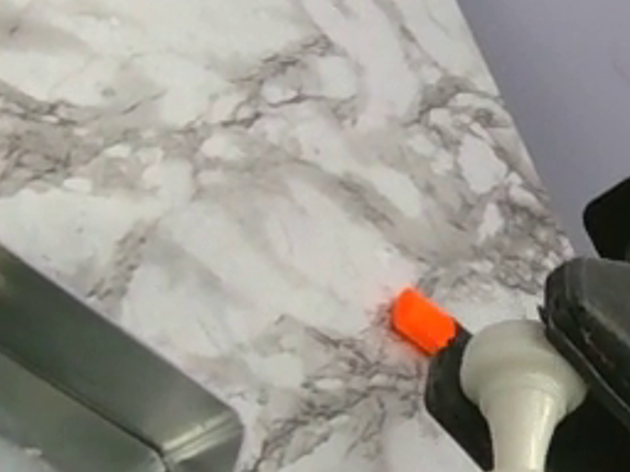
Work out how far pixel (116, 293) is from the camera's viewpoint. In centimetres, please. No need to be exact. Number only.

45

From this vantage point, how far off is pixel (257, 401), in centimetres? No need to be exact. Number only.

48

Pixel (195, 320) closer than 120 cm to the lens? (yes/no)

yes

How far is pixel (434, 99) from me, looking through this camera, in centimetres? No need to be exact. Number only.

70

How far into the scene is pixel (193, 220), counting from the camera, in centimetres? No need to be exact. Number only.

50

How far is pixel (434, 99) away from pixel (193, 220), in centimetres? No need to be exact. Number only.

25

